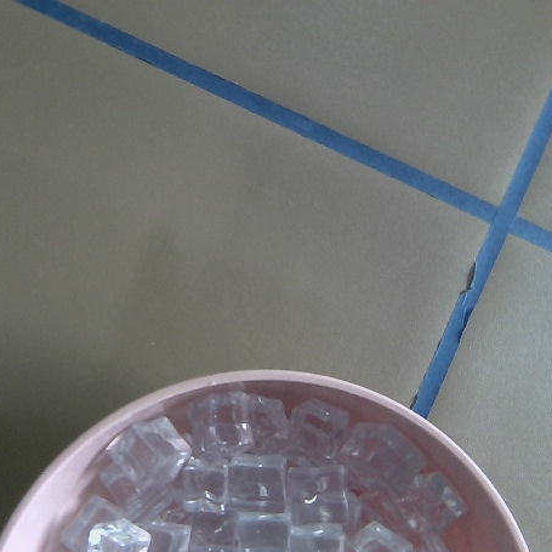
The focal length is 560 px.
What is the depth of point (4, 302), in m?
0.30
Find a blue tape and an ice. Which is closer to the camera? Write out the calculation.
Blue tape: at (504, 221), depth: about 30.8 cm
Ice: at (255, 476), depth: about 23.7 cm
Comparison: 23.7 < 30.8
Answer: ice
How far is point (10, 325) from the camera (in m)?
0.29
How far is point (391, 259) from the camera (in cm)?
30.4
